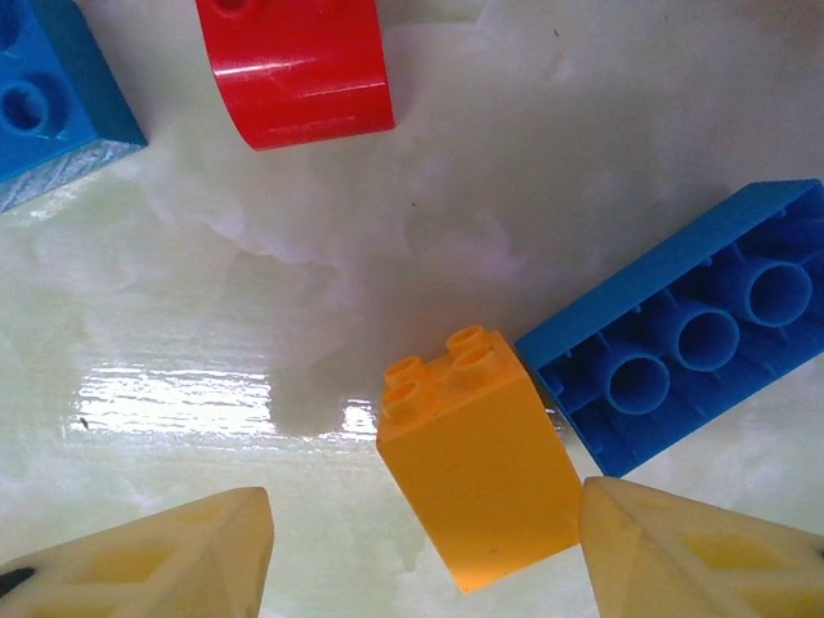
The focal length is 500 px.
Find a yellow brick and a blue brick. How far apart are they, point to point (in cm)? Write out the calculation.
Yellow brick: at (470, 447), depth ≈ 9.5 cm
Blue brick: at (711, 316), depth ≈ 10.2 cm
Difference across the image ≈ 5.6 cm
Depth difference = 10.2 - 9.5 = 0.7 cm
Total distance = sqrt(difference across the image^2 + depth difference^2) = sqrt(5.6^2 + 0.7^2) = 5.6 cm
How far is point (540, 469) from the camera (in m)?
0.10
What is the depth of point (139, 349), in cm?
12.2
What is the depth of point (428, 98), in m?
0.11
